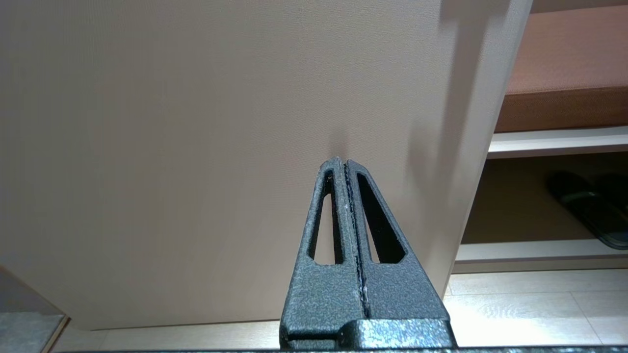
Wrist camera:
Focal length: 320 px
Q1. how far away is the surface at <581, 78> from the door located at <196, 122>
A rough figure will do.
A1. 0.69m

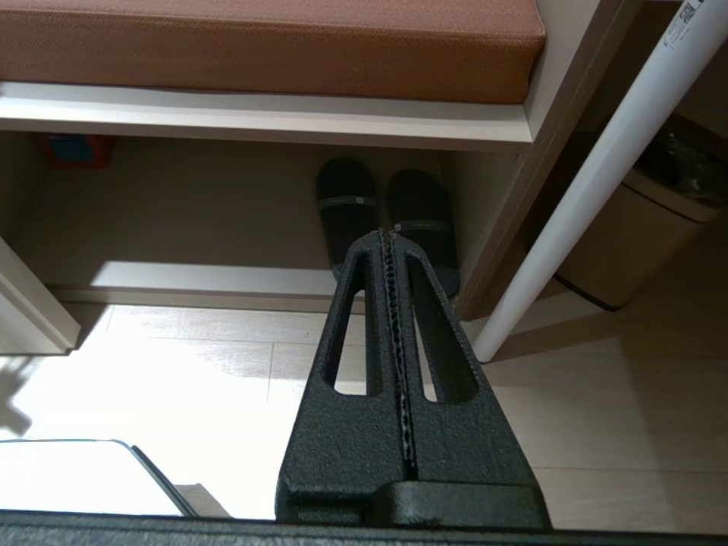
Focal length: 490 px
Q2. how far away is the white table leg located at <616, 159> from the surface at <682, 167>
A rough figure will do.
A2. 0.33m

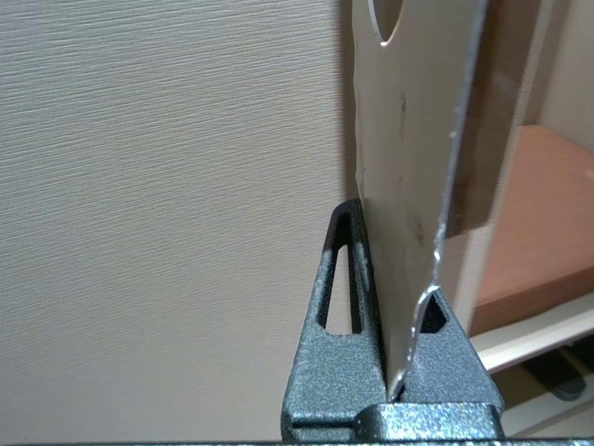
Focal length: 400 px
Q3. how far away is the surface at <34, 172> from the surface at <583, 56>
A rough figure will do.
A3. 1.02m

